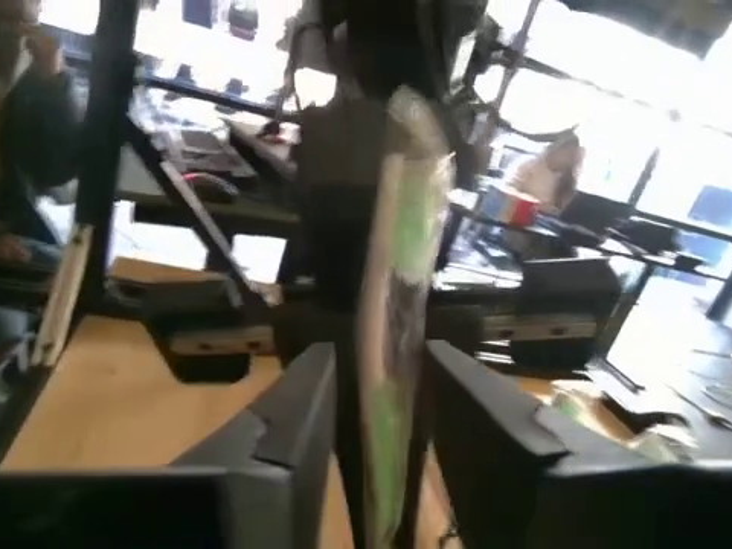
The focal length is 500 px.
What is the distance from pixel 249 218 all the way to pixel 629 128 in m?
3.64

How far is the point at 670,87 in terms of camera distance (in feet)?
11.91

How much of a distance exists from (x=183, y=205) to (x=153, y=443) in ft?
0.87

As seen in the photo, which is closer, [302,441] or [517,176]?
[302,441]

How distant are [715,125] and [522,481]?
4.66 metres

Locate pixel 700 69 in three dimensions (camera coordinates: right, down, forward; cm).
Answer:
(235.3, -144.8, 360.3)

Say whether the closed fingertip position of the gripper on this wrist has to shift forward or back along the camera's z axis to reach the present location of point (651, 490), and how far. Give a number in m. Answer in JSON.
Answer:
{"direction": "back", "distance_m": 0.068}

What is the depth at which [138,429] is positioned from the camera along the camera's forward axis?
423 mm

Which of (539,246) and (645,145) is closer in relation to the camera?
(539,246)

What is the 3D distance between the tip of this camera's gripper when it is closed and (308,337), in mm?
73

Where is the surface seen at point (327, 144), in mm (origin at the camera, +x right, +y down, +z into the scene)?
(-13, -44, 167)

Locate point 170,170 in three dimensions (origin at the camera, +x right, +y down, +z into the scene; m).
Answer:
(-0.216, -0.115, 0.532)

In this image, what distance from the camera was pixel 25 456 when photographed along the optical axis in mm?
361

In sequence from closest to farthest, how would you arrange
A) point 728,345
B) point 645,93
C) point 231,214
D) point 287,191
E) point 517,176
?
point 231,214, point 287,191, point 517,176, point 645,93, point 728,345

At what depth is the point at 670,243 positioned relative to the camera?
2.98 m

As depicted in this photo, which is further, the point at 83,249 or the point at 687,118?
the point at 687,118

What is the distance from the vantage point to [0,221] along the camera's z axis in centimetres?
57.1

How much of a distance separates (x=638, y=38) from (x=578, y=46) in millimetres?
417

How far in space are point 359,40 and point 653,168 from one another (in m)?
4.29

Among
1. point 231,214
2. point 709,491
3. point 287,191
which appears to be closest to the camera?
point 709,491

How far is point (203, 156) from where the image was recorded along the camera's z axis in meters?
1.07

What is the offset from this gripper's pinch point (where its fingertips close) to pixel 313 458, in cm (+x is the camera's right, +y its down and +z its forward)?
(-1.2, 0.8, -3.8)

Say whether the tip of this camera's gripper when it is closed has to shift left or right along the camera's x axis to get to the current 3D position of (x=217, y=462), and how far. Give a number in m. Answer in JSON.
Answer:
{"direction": "left", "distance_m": 0.022}

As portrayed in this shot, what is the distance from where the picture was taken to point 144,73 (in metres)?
0.49

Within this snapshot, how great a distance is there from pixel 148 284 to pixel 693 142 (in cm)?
430.9

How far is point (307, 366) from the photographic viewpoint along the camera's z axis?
8.9 centimetres

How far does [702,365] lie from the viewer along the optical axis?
3677mm
